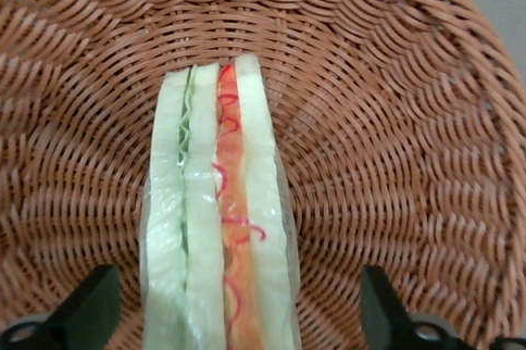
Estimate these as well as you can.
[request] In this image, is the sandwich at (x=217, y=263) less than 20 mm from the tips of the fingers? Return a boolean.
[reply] false
